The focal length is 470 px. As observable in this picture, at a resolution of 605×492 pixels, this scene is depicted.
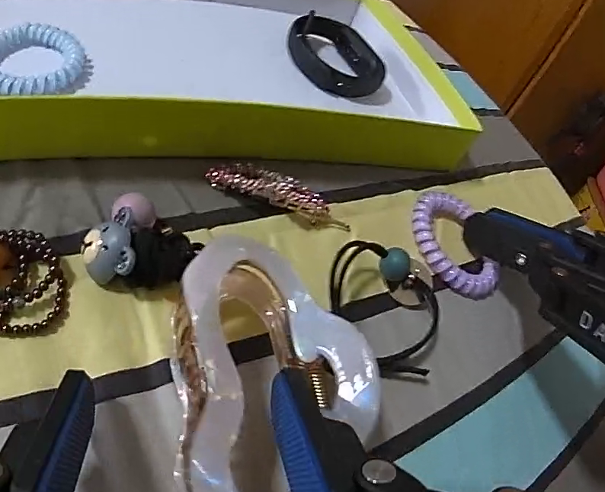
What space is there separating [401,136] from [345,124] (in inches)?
1.34

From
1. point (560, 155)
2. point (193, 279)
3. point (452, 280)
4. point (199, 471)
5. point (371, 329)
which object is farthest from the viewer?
point (560, 155)

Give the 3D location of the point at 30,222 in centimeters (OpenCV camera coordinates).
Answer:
(-9.2, -0.9, 14.1)

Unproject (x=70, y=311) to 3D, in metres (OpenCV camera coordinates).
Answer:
(-0.071, 0.020, 0.131)

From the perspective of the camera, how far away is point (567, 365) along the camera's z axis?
0.703 ft

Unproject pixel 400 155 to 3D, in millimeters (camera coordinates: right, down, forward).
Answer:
(50, -44, 228)

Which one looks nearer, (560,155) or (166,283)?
(166,283)

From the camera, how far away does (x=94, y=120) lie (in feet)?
0.488

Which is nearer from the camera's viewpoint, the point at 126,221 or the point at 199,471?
the point at 199,471

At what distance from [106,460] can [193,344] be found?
0.141 feet

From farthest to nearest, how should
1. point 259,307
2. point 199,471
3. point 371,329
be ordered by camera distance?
point 371,329 > point 259,307 > point 199,471

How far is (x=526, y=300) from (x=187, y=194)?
0.177 meters

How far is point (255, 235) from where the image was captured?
17.7 centimetres

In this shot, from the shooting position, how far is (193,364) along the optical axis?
0.371 feet

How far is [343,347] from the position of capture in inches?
5.26

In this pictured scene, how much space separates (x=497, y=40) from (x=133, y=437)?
0.933m

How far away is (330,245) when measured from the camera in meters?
0.189

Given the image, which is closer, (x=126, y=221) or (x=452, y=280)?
(x=126, y=221)

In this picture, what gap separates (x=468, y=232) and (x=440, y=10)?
40.94 inches

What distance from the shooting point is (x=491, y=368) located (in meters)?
0.190

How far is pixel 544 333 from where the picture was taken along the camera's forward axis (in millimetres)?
219

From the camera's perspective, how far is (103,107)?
0.144m

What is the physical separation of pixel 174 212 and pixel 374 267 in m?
0.083
